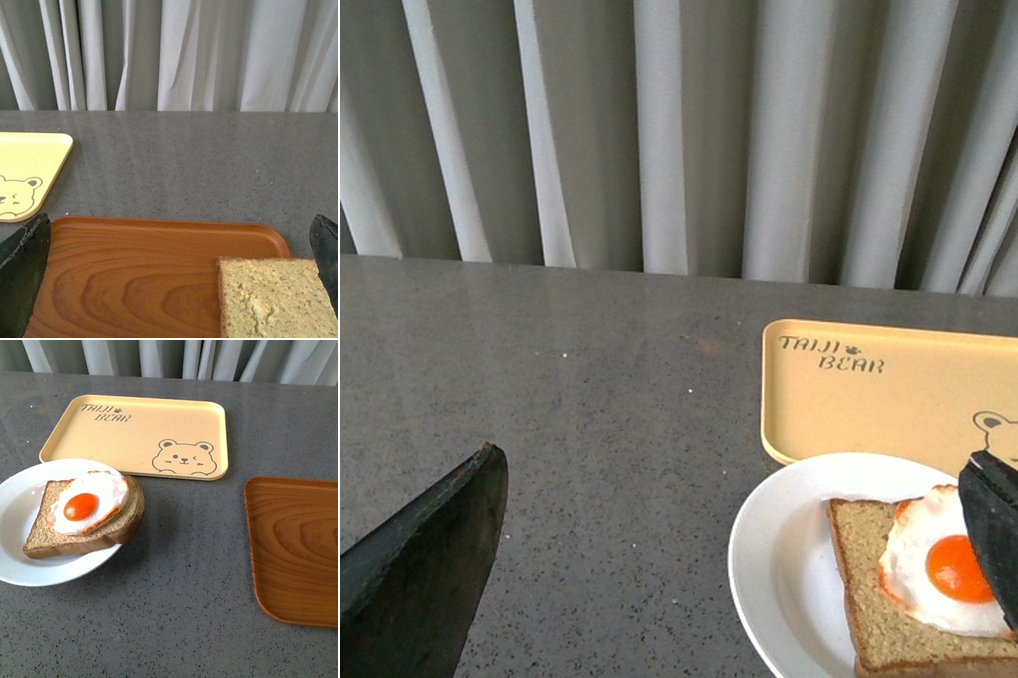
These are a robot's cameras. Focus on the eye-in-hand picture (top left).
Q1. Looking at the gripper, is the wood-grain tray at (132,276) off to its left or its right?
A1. I'm going with left.

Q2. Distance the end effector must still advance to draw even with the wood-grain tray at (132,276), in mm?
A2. 159 mm from the fingertips.

